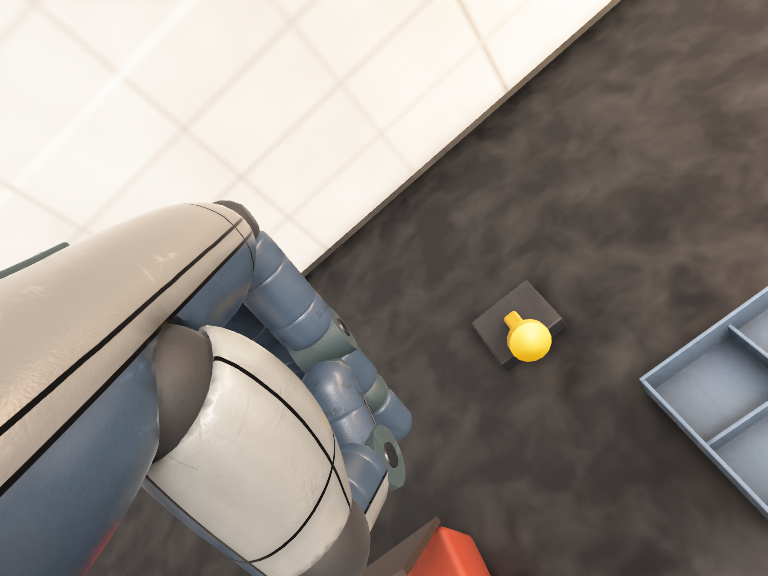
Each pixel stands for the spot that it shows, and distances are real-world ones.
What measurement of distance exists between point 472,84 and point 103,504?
2.148 ft

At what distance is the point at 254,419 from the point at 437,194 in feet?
2.013

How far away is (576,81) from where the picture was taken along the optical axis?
62.8cm

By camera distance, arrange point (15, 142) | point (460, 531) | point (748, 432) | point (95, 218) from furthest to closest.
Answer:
1. point (95, 218)
2. point (15, 142)
3. point (460, 531)
4. point (748, 432)

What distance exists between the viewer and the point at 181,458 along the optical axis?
7.6cm

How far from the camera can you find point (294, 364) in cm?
15.5

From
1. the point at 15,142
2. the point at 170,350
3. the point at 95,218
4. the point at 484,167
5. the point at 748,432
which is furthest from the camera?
the point at 484,167

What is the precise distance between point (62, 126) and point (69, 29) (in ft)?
0.303

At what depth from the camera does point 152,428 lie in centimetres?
7.1

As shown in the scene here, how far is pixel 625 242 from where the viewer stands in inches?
19.14

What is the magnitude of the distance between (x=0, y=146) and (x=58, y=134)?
0.172 ft

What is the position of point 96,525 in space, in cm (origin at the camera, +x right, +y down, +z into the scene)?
(-3.4, 2.8, 6.0)

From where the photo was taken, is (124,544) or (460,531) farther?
(124,544)

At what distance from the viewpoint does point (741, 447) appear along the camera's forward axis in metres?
0.356

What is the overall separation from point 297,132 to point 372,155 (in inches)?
4.00

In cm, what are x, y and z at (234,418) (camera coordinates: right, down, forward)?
(-2.3, 2.0, 7.9)

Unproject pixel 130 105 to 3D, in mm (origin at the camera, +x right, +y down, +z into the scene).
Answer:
(-254, -183, 515)

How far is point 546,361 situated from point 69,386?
17.94 inches

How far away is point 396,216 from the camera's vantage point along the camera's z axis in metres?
0.696

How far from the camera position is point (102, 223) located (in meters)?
0.579

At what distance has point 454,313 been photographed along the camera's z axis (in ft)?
1.836

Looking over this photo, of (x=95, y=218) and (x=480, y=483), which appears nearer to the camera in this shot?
(x=480, y=483)

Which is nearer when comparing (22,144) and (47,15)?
(47,15)
